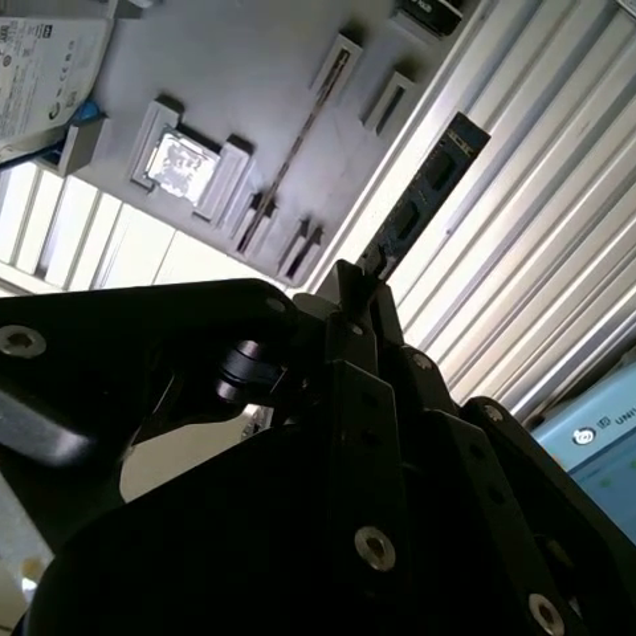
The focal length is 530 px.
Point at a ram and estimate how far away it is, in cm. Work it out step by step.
Position in the image: (428, 192)
Opposite edges: (384, 253), (473, 125)
Span in pixels = √((473 − 384)² + (253 − 125)²) = 156 px
Physical span ≈ 4.1 cm
Distance = focal length × physical span / span in pixels = 530 × 4.1 / 156 = 13.9 cm
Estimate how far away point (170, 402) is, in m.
0.102
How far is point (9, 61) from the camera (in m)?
0.219
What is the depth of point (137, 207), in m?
0.347
